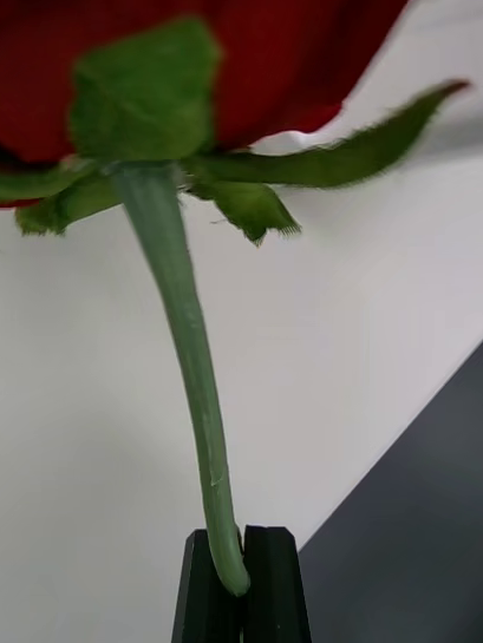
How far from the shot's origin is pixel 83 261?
0.203 metres

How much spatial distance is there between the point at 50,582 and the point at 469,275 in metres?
0.306

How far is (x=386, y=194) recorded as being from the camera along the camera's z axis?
251 mm

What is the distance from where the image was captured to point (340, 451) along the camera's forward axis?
0.304 metres

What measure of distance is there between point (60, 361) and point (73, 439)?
0.043 metres

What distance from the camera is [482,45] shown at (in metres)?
0.242

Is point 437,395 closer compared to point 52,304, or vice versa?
point 52,304

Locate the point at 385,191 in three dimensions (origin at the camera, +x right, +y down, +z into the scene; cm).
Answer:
(7.8, -7.0, 25.0)

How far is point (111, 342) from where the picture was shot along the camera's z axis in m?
0.221

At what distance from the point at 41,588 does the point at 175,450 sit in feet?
0.346

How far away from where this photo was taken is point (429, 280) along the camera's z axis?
0.283 m

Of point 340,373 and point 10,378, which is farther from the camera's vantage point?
point 340,373

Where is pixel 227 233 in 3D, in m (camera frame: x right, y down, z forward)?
(-0.007, -0.043, 0.224)

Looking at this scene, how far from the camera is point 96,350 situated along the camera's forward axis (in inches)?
8.62

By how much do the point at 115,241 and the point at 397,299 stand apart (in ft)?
0.551

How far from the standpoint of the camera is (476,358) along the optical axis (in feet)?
1.067

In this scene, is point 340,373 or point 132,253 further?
point 340,373
